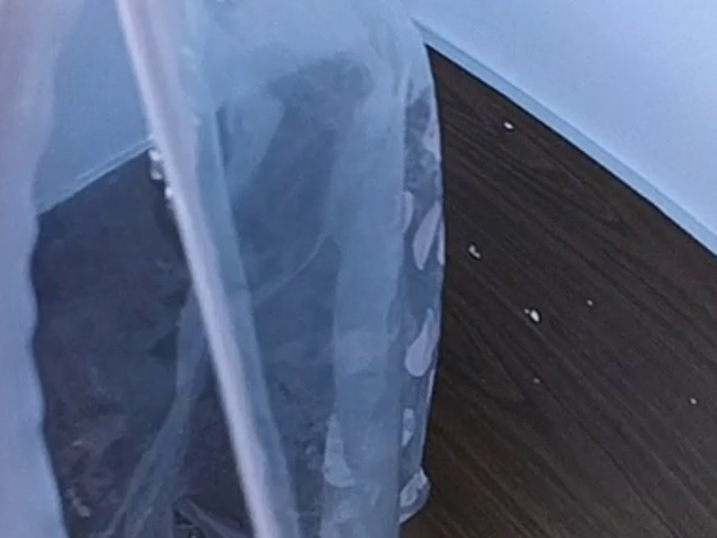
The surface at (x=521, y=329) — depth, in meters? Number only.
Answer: 0.462
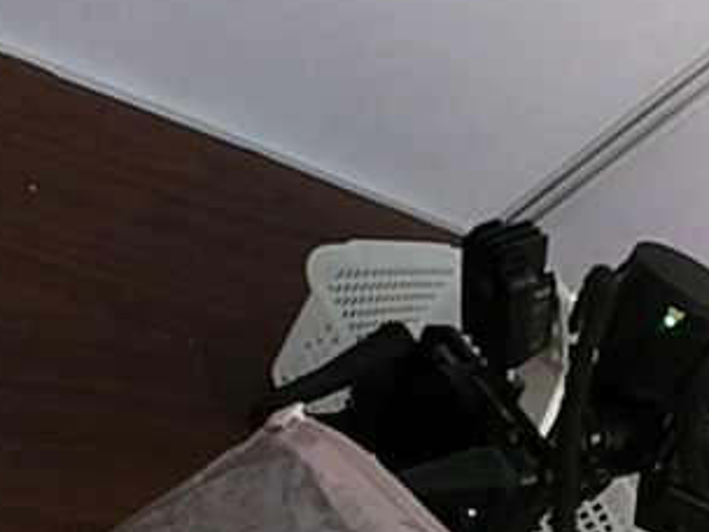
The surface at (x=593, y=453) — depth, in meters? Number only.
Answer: 0.346
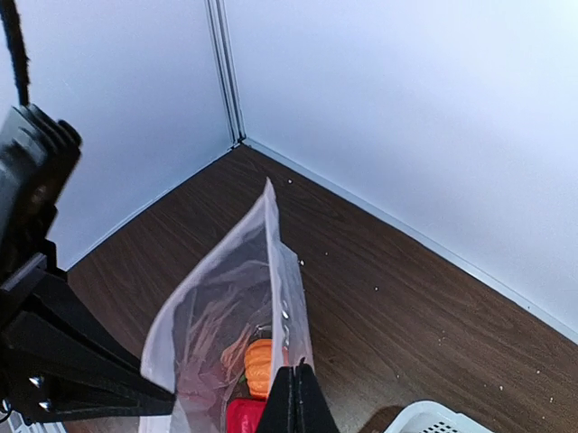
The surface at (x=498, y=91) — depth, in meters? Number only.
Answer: 0.322
